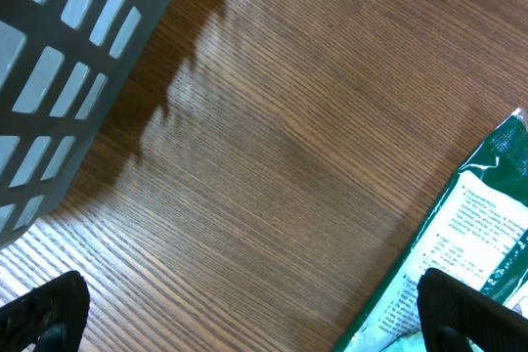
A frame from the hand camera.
| in-plane offset from the gripper's centerline to the grey basket at (39,55) | left: 3 inches / up: 2 inches |
| fingertip plane to the green glove pack at (489,238) | 3 inches |
| sideways move to the green glove pack at (489,238) | right: 6 inches |
